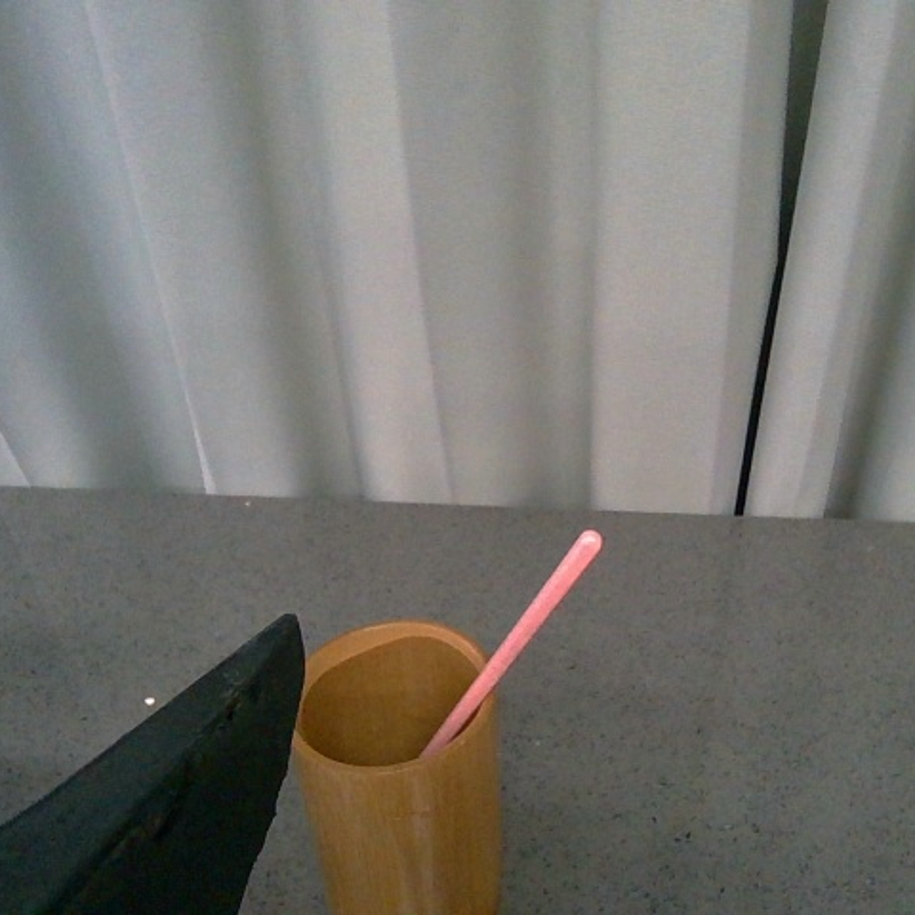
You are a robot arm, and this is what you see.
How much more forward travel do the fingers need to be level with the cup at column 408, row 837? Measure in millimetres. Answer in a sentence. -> The approach-axis offset between the TCP and the cup at column 408, row 837 is 94mm.
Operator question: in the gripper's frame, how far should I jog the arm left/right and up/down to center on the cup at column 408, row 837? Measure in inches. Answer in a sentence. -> The in-plane displacement from the gripper axis to the cup at column 408, row 837 amounts to 2in to the left and 7in down.
